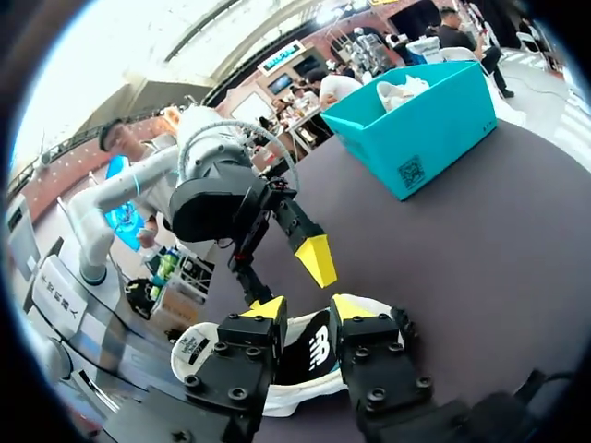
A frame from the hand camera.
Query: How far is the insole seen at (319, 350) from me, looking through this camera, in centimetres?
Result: 14.2 centimetres
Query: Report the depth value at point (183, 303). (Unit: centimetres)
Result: 168.4 centimetres
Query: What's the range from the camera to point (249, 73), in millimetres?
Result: 5184 millimetres
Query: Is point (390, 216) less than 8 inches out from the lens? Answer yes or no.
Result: no
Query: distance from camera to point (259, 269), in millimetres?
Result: 462 millimetres
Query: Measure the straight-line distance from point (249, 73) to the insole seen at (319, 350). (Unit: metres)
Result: 7.912 metres
